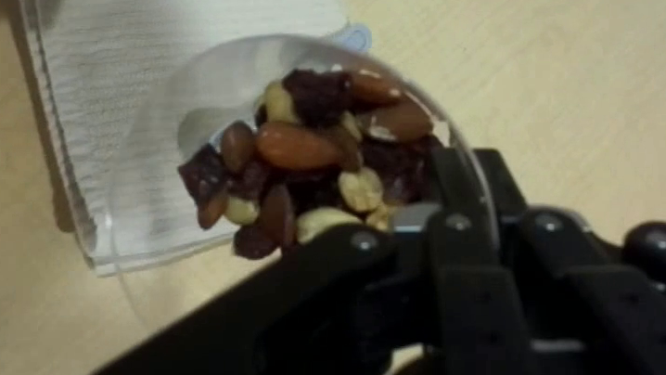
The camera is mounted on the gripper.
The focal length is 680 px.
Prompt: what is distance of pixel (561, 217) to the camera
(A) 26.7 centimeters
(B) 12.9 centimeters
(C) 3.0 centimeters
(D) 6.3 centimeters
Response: (B) 12.9 centimeters

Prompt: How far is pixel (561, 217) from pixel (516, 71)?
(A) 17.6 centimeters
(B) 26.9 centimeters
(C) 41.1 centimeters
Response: (C) 41.1 centimeters

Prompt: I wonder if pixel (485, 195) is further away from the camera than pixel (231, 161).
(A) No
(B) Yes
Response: (A) No

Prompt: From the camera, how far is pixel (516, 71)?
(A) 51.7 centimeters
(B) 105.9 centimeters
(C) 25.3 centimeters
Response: (A) 51.7 centimeters

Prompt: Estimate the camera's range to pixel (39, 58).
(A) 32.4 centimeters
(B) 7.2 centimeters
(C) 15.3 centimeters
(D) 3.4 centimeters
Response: (A) 32.4 centimeters

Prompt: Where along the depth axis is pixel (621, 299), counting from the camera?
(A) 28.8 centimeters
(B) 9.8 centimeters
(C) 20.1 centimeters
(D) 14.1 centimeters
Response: (B) 9.8 centimeters

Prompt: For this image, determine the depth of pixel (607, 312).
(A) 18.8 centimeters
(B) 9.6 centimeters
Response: (B) 9.6 centimeters

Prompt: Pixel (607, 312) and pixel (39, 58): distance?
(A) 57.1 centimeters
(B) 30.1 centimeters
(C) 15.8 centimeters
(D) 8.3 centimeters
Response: (B) 30.1 centimeters

